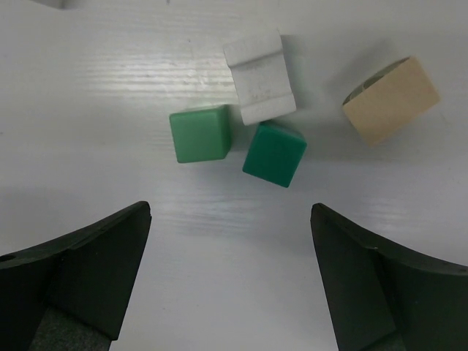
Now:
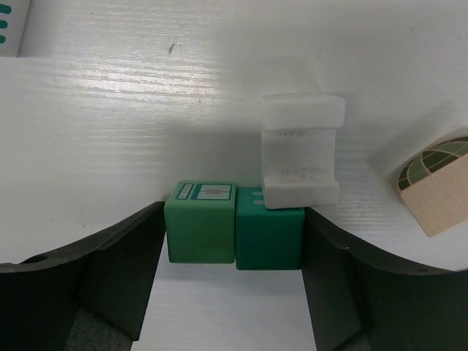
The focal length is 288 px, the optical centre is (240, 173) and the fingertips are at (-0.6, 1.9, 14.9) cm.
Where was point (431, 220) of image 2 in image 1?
[369, 130]
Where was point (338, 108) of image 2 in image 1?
[275, 38]
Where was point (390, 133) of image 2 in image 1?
[338, 65]
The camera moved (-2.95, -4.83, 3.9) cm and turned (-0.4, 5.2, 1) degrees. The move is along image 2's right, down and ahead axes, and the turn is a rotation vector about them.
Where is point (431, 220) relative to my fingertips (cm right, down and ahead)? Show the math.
In image 1: (369, 130)
Lens distortion: small
With the camera's turn undone = (369, 130) rotated by (0.4, -5.2, -1) degrees = (338, 128)
Shift in x = 338 − 431 = -93 px
Pixels from centre = 338 − 240 = 98 px
Depth = (focal length × move right − pixels from centre × move ahead) / shift = (288 × (-2.95) − 98 × 3.9) / (-93) = (-849.6 − 382.2) / (-93) = -1231.8 / (-93) = 13.2 cm
Right of the camera ≈ 8.9 cm
Down from the camera ≈ 2.2 cm
From the fingertips = (right, down, depth) − fingertips = (8.9, 2.2, 13.2) − (-0.6, 1.9, 14.9) = (9.5, 0.3, -1.7) cm
Between the fingers? no
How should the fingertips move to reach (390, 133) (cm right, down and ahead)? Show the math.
In image 1: (338, 65)
Lens distortion: small
With the camera's turn undone = (338, 65) rotated by (0.4, -5.2, -1) degrees = (308, 64)
Shift in x = 308 − 390 = -82 px
Pixels from centre = 308 − 240 = 68 px
Depth = (focal length × move right − pixels from centre × move ahead) / shift = (288 × (-2.95) − 68 × 3.9) / (-82) = (-849.6 − 265.2) / (-82) = -1114.8 / (-82) = 13.6 cm
Right of the camera = (x − centre x) × depth / focal length = (390 − 240) × 13.6 / 288 = 7.1 cm
Down from the camera = (y − centre y) × depth / focal length = (133 − 173) × 13.6 / 288 = -1.9 cm
From the fingertips = (right, down, depth) − fingertips = (7.1, -1.9, 13.6) − (-0.6, 1.9, 14.9) = (7.7, -3.8, -1.3) cm
Between the fingers? no
